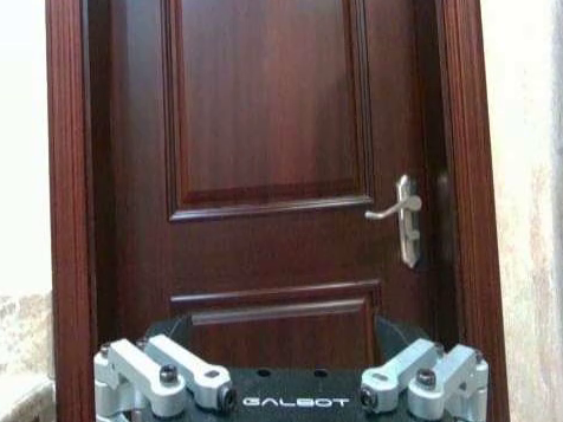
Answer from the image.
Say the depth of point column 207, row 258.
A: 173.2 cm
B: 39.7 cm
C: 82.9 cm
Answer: C
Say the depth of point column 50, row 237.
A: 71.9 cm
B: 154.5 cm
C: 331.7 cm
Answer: A
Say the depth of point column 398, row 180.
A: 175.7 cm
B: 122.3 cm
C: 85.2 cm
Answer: C
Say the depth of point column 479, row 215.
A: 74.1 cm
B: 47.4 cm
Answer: A
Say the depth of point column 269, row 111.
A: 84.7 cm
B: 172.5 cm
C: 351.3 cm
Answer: A
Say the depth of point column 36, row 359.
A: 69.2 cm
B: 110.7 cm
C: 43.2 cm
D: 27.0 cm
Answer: A
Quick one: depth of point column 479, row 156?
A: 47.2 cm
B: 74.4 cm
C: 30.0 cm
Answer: B
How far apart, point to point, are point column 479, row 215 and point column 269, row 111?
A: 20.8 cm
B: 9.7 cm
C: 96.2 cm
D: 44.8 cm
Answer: D
